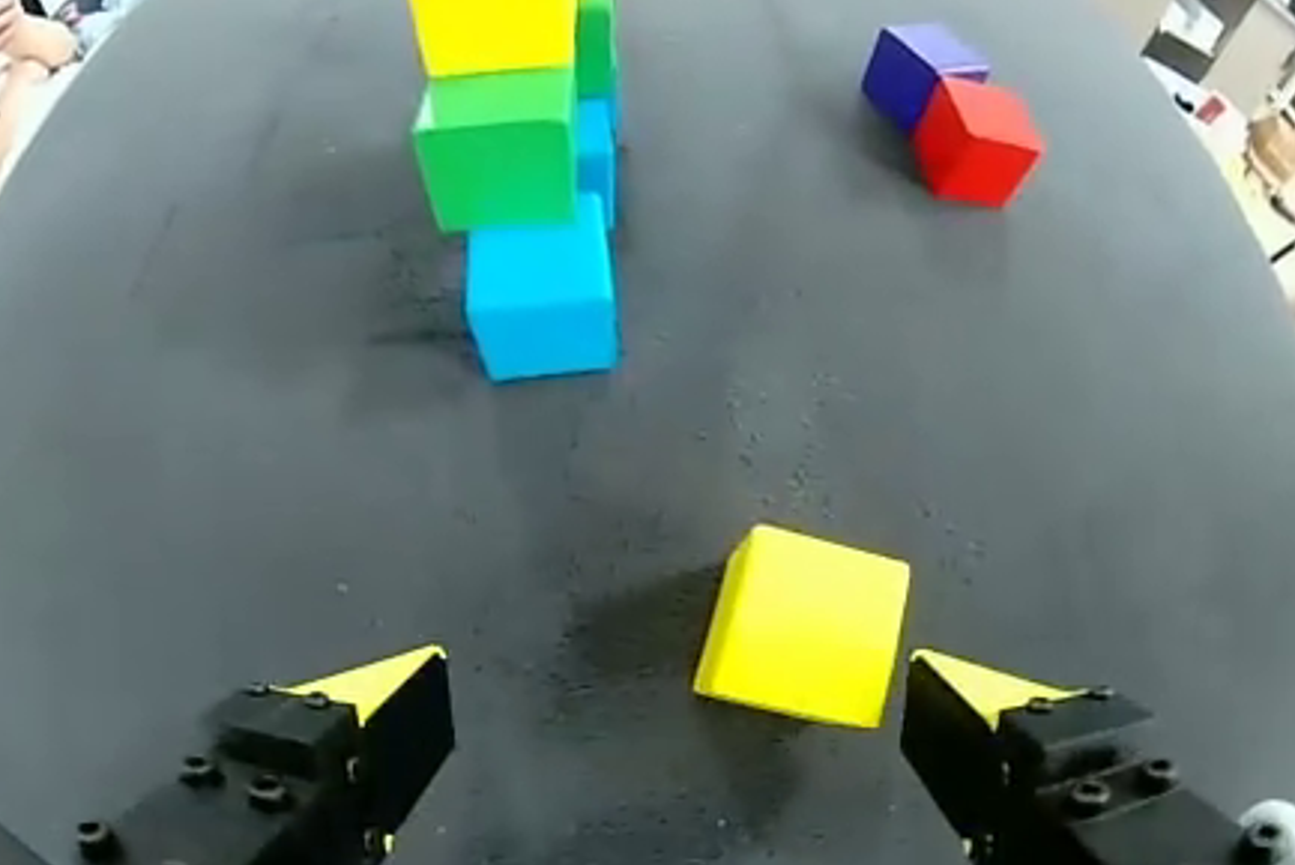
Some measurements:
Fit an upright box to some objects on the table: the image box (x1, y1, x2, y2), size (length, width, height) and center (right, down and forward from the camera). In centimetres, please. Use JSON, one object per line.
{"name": "blue cube", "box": [467, 195, 619, 383], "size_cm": [3.0, 2.9, 3.1], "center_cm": [-2.3, -2.9, 14.0]}

